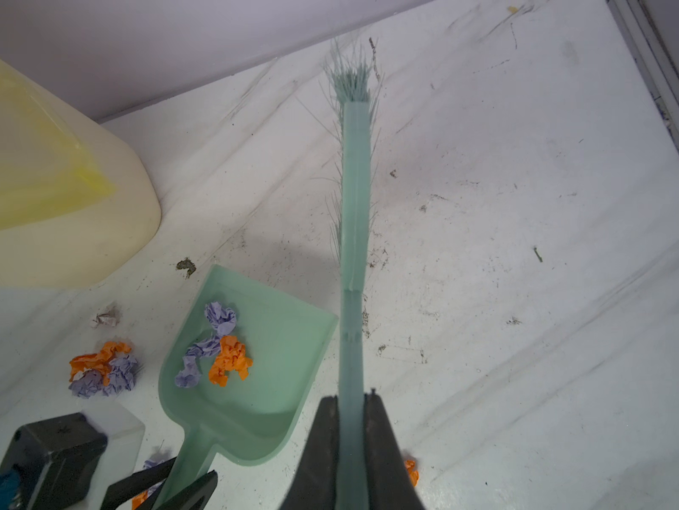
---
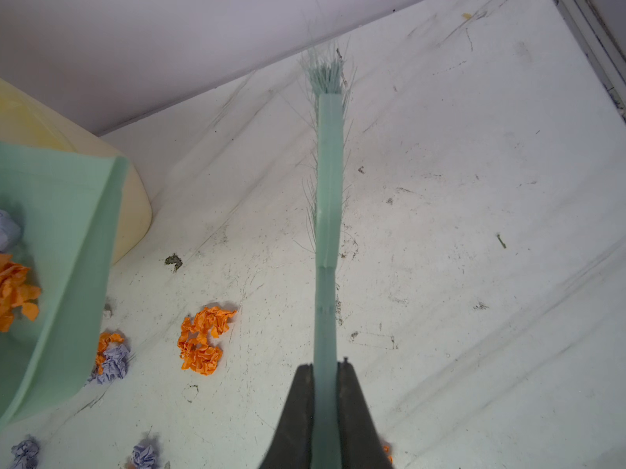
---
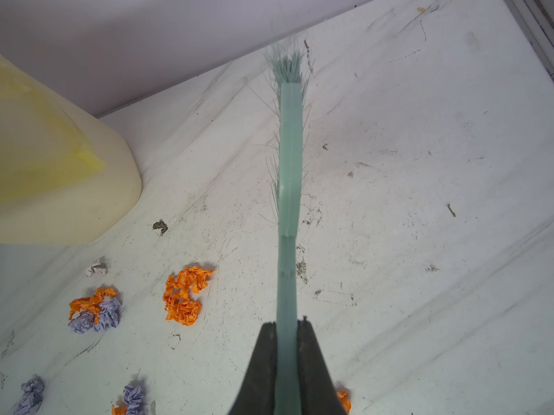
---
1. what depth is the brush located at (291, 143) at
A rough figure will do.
Around 0.10 m.
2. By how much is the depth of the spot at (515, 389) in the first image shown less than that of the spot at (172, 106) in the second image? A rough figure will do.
0.20 m.
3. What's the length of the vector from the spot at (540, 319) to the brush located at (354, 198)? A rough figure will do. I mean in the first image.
Around 0.28 m.
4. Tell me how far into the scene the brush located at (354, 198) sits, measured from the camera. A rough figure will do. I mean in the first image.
Around 0.10 m.
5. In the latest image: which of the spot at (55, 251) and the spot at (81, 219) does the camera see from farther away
The spot at (55, 251).
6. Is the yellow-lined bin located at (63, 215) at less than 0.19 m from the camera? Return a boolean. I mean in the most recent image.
False
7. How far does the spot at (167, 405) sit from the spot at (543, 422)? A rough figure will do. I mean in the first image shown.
Around 0.34 m.
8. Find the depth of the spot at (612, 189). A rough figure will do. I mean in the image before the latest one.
Around 0.26 m.
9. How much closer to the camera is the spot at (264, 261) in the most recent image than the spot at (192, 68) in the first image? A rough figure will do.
0.13 m.
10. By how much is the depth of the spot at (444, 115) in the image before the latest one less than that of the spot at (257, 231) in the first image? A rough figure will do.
0.06 m.
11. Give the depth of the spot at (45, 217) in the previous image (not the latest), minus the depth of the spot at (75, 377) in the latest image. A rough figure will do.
-0.23 m.
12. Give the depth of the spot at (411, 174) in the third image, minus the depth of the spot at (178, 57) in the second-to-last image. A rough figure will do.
-0.14 m.
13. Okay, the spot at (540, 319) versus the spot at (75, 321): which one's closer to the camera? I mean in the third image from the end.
The spot at (540, 319).
